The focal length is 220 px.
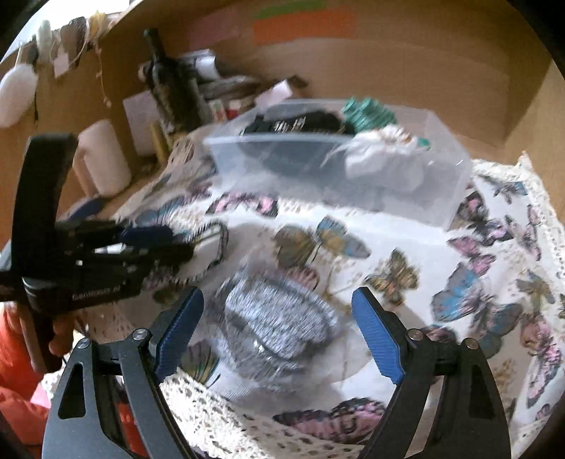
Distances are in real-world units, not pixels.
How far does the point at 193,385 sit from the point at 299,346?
6.9 cm

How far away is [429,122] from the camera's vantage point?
0.692 feet

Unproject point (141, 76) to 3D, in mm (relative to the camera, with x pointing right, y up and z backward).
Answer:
(-302, 350, -315)

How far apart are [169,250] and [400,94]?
43.0cm

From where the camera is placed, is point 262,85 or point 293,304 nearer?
point 293,304

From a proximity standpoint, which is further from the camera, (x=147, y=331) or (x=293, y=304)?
(x=293, y=304)

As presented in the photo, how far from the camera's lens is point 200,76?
0.306m

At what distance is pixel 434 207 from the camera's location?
15.8 cm

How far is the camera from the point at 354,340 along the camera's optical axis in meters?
0.112

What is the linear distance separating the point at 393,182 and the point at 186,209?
217mm

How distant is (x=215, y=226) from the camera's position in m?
0.208

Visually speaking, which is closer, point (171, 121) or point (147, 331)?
point (147, 331)

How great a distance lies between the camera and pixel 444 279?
12.8 centimetres

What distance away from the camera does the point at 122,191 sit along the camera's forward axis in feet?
1.141

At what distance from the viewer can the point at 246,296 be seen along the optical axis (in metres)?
0.113

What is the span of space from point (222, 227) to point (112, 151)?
1.065ft

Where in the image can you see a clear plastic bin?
(353, 170)

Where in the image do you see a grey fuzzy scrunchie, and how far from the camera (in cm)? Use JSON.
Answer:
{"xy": [279, 325], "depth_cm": 10.4}

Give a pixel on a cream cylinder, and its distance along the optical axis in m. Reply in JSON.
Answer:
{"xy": [102, 162], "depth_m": 0.299}

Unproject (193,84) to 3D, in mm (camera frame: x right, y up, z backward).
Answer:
(-150, 269, -301)
